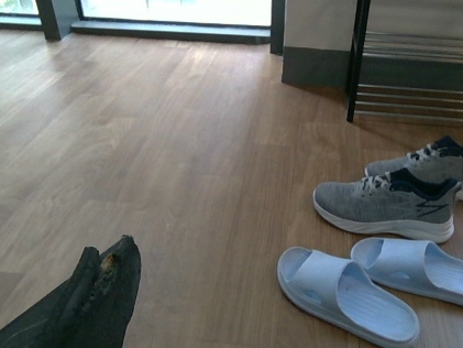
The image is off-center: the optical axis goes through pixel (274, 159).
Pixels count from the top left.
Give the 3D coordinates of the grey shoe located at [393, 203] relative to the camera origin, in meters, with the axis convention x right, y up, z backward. (0.213, -0.077, -0.786)
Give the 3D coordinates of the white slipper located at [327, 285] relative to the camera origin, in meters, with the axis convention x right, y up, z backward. (0.077, -0.183, -0.640)
